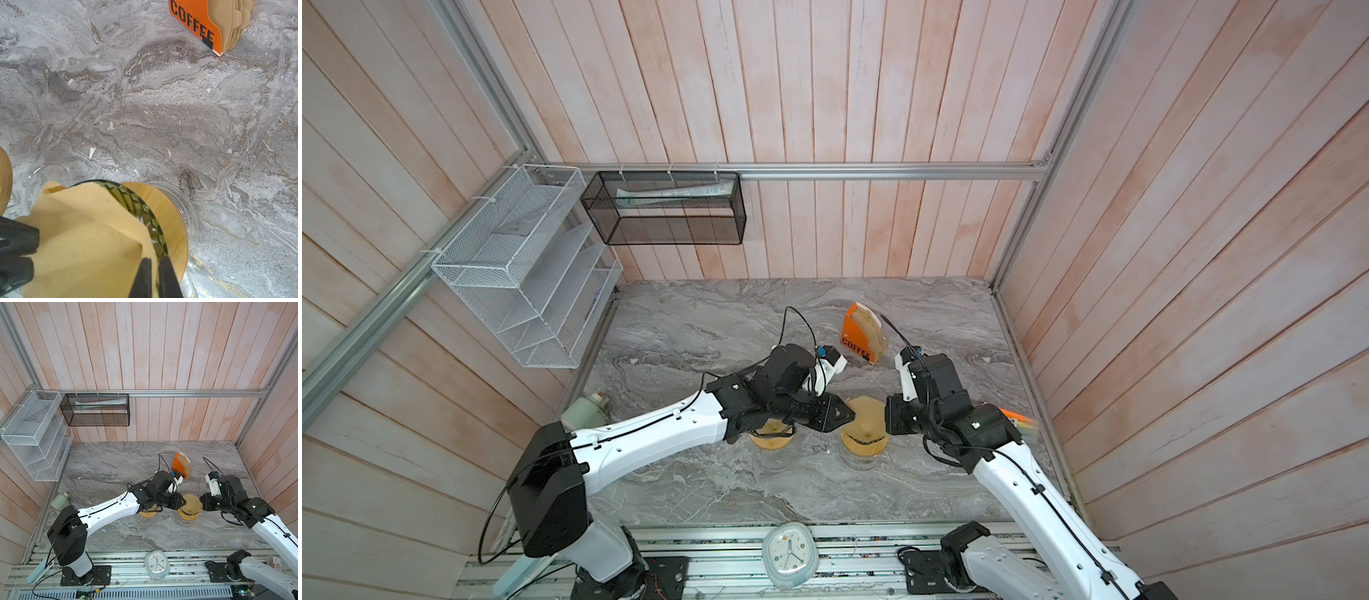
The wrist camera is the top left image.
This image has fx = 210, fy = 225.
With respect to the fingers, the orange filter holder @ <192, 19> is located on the right.
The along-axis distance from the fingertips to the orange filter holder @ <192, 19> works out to 0.268m.
